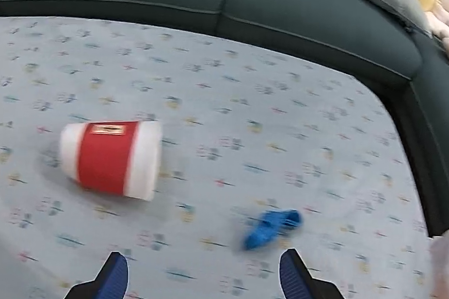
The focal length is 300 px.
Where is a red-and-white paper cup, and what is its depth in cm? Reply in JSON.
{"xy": [113, 157], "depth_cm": 24.4}
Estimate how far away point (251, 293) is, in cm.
24.5
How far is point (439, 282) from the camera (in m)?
0.277
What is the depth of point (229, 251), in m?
0.261
